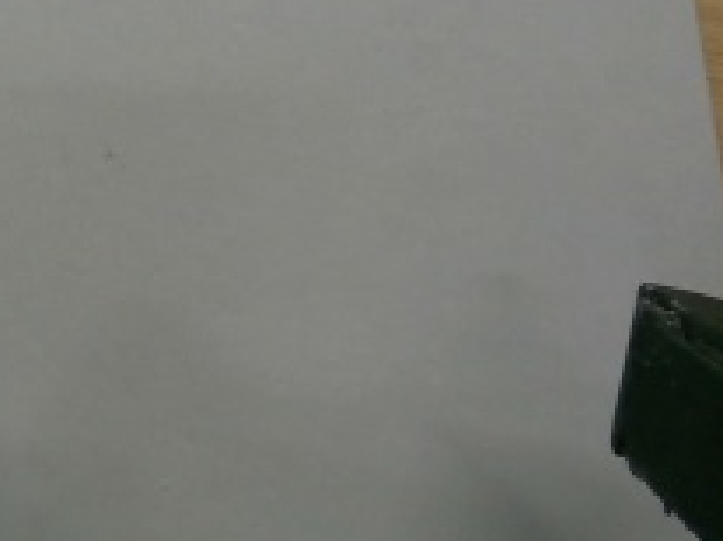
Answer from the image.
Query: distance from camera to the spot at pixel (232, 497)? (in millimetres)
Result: about 113 mm
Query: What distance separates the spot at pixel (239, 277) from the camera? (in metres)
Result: about 0.13 m
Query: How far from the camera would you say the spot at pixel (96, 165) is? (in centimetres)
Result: about 14 cm
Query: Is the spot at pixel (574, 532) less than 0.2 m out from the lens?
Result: yes
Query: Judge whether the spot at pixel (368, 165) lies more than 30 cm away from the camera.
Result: no
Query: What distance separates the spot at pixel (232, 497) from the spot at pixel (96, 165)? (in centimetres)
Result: about 7 cm
